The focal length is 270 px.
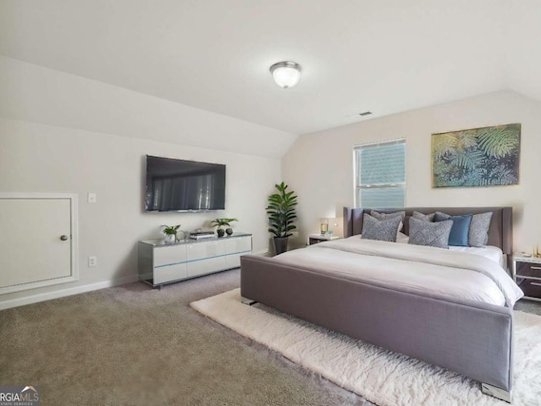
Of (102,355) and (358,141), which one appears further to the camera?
(358,141)

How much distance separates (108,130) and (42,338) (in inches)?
99.2

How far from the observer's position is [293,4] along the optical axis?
1.83 metres

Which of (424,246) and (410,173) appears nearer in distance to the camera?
(424,246)

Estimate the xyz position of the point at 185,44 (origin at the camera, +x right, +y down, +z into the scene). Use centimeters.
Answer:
(-70, -133, 233)

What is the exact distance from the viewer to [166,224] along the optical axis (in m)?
4.44

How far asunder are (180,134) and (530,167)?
472 centimetres

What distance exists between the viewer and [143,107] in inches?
142

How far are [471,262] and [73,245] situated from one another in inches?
173

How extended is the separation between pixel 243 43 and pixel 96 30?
43.8 inches

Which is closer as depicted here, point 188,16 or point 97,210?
point 188,16

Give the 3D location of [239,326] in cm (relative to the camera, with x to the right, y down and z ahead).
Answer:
(-28, 113, 250)

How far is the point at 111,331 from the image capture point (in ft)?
8.33

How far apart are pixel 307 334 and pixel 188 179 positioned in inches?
123

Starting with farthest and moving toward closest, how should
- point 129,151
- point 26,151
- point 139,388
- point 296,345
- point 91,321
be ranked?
1. point 129,151
2. point 26,151
3. point 91,321
4. point 296,345
5. point 139,388

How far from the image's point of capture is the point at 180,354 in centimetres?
213

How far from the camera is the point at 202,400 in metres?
1.65

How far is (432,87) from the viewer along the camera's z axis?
319cm

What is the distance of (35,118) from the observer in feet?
10.6

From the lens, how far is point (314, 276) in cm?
234

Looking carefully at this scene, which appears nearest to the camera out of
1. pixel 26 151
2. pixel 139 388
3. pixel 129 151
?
pixel 139 388

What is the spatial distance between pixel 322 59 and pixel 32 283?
13.2 feet

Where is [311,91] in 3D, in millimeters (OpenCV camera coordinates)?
(513, -1378, 3362)
